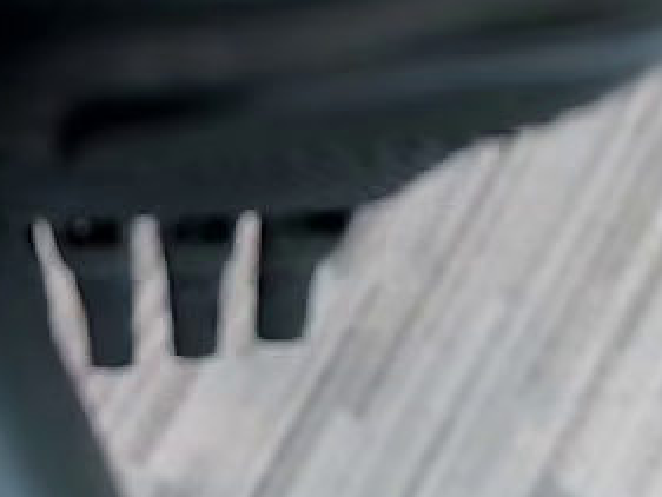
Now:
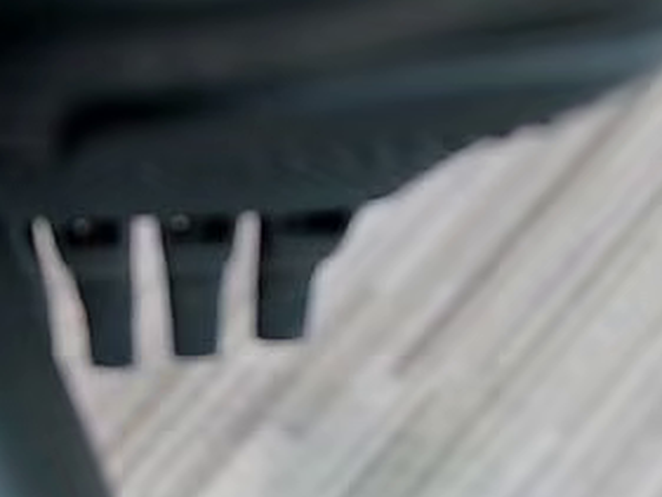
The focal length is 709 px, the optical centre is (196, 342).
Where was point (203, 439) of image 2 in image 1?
[152, 375]
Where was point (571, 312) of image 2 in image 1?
[499, 177]
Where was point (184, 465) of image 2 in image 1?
[137, 405]
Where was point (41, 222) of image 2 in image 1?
on the gripper
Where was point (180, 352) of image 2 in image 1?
on the gripper
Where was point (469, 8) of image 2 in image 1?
on the gripper
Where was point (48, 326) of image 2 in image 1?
on the gripper
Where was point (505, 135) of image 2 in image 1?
on the gripper
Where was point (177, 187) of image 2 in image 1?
on the gripper
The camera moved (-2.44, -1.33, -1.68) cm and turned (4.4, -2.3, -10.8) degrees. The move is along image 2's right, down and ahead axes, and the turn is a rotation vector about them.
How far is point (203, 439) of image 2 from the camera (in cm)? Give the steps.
Match in image 1: (152, 375)
Lens distortion: small
Corrected for the turn = (152, 375) rotated by (-4.4, 2.3, 10.8) degrees = (170, 423)
Shift in x = 170 - 203 = -33 px
Pixels from centre = 170 - 196 = -26 px
Depth = (focal length * move right - pixels from centre * move ahead) / shift = (709 * (-2.44) - (-26) * (-1.68)) / (-33) = (-1729.96 - 43.68) / (-33) = -1773.64 / (-33) = 53.7 cm
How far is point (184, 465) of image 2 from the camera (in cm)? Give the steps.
Match in image 1: (137, 405)
Lens distortion: small
Corrected for the turn = (137, 405) rotated by (-4.4, 2.3, 10.8) degrees = (149, 450)
Shift in x = 149 - 184 = -35 px
Pixels from centre = 149 - 196 = -47 px
Depth = (focal length * move right - pixels from centre * move ahead) / shift = (709 * (-2.44) - (-47) * (-1.68)) / (-35) = (-1729.96 - 78.96) / (-35) = -1808.92 / (-35) = 51.7 cm
